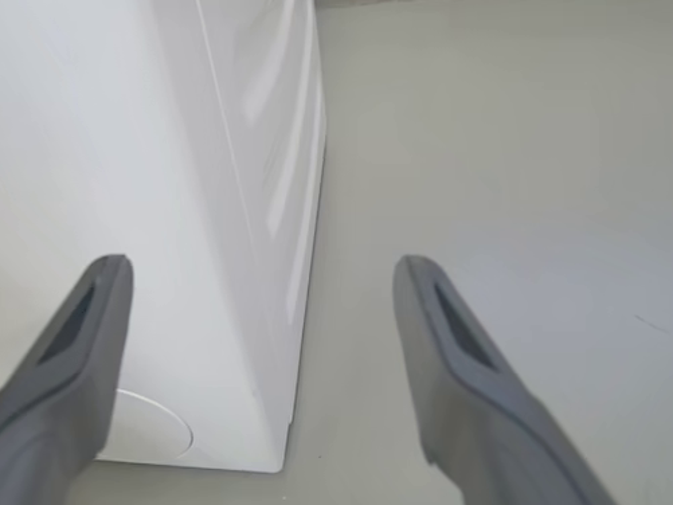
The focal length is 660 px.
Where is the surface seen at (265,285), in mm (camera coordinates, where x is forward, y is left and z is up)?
(379, 41, -19)

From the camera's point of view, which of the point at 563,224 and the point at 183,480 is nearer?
the point at 183,480

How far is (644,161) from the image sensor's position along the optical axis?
0.656m

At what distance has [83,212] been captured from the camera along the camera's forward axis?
273mm

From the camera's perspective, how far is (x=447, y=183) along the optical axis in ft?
2.152

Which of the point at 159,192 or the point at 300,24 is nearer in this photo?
the point at 159,192

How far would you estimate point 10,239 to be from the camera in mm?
289

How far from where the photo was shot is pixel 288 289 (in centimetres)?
45.9

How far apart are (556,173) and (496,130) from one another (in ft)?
0.271

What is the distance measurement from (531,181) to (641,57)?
0.252 metres

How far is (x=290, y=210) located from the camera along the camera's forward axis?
46.8cm

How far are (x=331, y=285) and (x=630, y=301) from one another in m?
0.231

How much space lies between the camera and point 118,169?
25.4 cm

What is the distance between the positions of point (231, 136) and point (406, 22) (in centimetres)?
64.9

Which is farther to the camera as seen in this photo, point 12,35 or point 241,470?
point 241,470

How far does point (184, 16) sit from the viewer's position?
0.235m

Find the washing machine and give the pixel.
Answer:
(53,23)

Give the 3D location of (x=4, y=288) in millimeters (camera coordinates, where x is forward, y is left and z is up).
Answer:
(317, 166, -19)
